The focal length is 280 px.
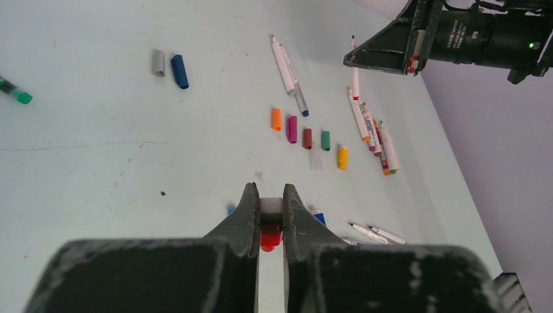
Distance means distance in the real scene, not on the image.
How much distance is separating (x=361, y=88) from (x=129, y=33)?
0.42 m

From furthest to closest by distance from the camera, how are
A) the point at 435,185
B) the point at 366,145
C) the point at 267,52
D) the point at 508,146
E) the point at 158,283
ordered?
the point at 508,146, the point at 435,185, the point at 366,145, the point at 267,52, the point at 158,283

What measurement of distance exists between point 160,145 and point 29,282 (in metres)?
0.15

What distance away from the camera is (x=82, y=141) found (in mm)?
254

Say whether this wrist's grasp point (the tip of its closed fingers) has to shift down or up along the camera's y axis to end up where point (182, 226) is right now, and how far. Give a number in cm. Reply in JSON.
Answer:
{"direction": "down", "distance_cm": 5.1}

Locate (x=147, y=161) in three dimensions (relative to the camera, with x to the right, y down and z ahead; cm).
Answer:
(-13.2, 0.4, 28.0)

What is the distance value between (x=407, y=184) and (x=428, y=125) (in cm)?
23.1

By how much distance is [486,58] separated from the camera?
31.3 centimetres

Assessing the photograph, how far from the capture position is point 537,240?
63.0 centimetres

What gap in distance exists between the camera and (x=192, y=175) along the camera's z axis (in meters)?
0.30

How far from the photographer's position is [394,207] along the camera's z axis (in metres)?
0.49

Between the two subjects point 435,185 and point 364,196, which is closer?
point 364,196

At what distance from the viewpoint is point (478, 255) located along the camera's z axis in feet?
1.98

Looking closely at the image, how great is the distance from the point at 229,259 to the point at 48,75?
31.2 cm

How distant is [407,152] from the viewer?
580mm

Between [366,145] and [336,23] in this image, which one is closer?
[366,145]

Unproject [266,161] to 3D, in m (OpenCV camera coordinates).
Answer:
(-0.016, 0.005, 0.364)

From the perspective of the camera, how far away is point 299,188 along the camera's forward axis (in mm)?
381

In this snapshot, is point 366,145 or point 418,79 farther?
point 418,79

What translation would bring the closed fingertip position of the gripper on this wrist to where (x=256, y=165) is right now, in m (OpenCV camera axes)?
(-0.025, -0.007, 0.205)

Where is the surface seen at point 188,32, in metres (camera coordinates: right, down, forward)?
(-0.119, -0.163, 0.367)

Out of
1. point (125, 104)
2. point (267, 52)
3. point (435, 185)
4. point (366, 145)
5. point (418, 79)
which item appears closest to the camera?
point (125, 104)

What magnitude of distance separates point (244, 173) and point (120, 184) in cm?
13.4

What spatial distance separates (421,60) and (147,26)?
329 mm

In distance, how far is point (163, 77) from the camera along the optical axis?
32.3 centimetres

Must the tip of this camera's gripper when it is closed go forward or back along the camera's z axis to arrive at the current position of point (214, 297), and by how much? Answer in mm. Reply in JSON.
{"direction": "back", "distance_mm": 114}

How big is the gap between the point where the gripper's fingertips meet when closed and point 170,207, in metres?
0.17
